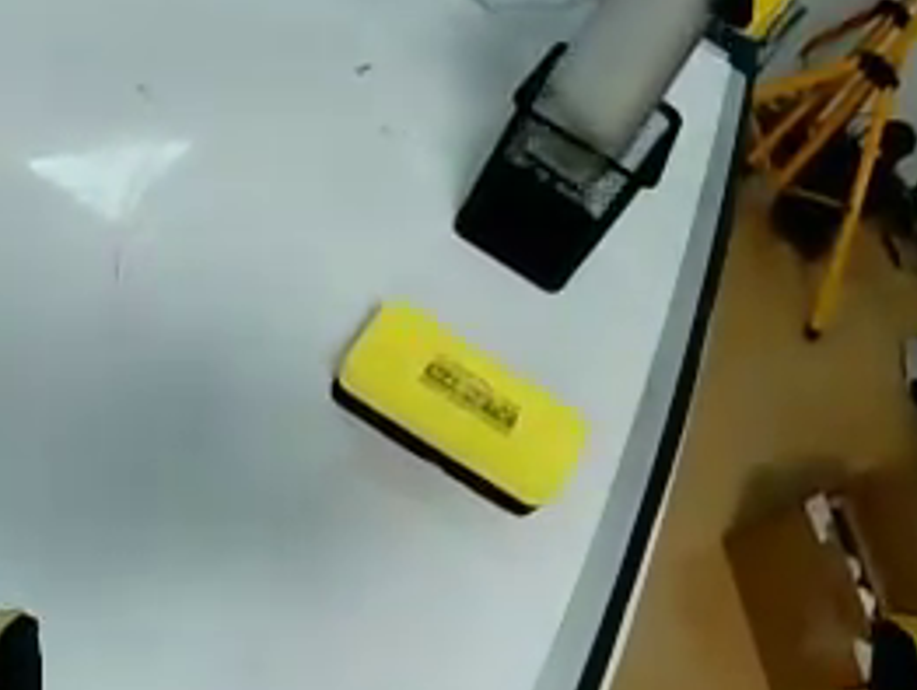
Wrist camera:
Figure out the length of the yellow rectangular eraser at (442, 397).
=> 10.9 centimeters
